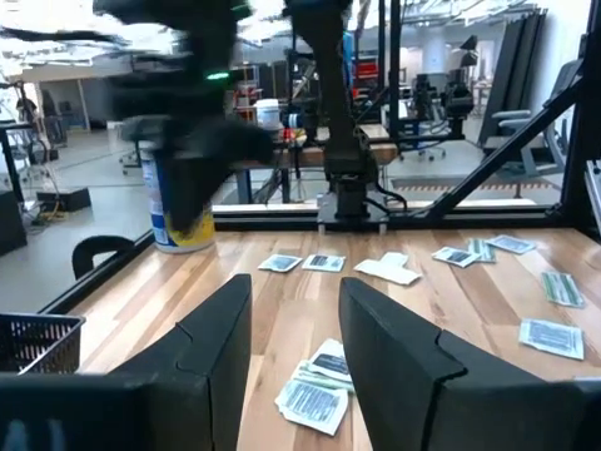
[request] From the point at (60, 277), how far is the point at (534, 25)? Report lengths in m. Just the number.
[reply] 4.16
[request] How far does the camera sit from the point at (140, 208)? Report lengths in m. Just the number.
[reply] 4.22
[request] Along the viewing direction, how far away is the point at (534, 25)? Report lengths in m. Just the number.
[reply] 3.49
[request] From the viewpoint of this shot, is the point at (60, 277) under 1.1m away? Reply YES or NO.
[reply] NO
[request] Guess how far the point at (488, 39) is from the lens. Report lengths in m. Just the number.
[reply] 3.71
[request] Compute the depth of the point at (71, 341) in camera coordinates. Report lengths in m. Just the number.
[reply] 0.38
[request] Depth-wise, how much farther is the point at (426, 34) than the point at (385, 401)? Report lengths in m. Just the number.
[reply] 3.68
